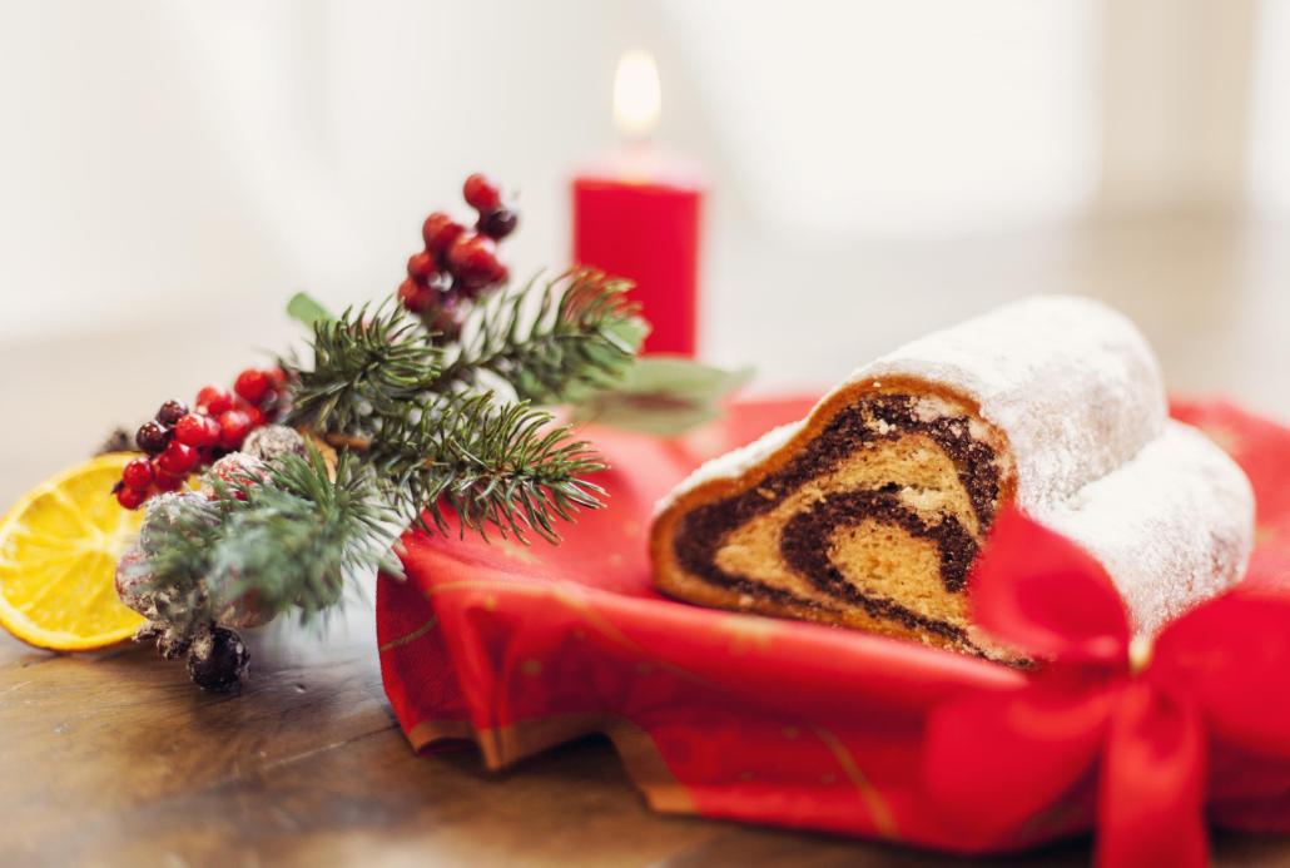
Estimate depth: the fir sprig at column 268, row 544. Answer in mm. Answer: 492 mm
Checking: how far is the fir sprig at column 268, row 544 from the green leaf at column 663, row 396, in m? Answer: 0.206 m
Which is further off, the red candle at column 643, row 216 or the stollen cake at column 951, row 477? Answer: the red candle
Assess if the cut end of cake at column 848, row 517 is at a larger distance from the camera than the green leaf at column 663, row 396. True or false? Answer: false
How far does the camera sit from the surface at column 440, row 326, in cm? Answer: 59.1 cm
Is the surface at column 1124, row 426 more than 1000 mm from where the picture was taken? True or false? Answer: false
